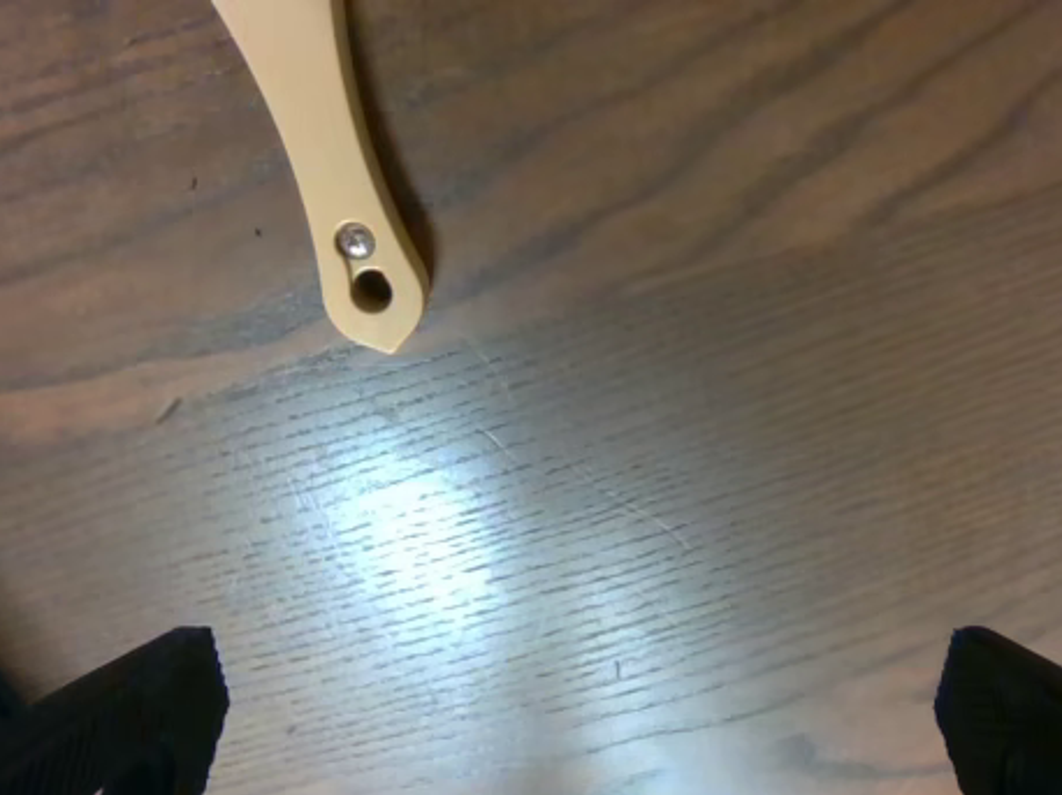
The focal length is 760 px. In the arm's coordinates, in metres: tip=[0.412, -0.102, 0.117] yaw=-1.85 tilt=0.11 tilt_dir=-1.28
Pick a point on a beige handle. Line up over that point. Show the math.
Beige handle: pixel (291, 33)
Going straight down, the gripper lands at: (536, 374)
Offset right in the picture ≈ -0.052 m
Offset up in the picture ≈ 0.085 m
Picture right, in the arm's axes = (cos(yaw), sin(yaw)) = (cos(-1.85), sin(-1.85)) = (-0.276, -0.961)
Picture up, in the arm's axes = (-sin(yaw), cos(yaw)) = (0.961, -0.276)
Move = offset right * picture right + offset up * picture up = -0.052 * (-0.276, -0.961) + 0.085 * (0.961, -0.276) = (0.096, 0.027) m
New position = tip + move = (0.412, -0.102) + (0.096, 0.027) = (0.508, -0.075) m
Distance to move = sqrt(0.096^2 + 0.027^2) = 0.100 m
Lined up before the move (within 0.02 m)? 0.100 >= 0.02, so no
